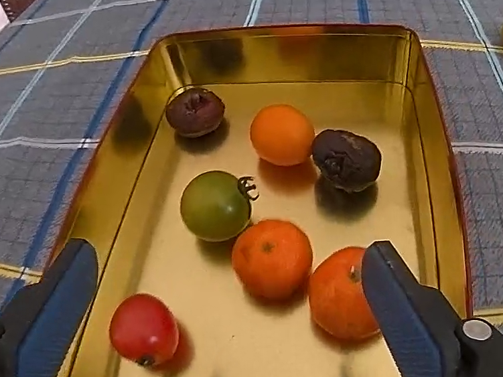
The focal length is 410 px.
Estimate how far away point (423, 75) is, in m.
0.21
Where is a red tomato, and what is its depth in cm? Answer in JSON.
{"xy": [145, 334], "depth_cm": 15.8}
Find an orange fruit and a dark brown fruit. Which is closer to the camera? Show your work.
Orange fruit: pixel (283, 134), depth ~ 22.4 cm
Dark brown fruit: pixel (346, 159), depth ~ 20.1 cm
Comparison: 20.1 < 22.4
Closer to the camera: dark brown fruit
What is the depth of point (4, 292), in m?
0.21
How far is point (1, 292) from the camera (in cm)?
21.2
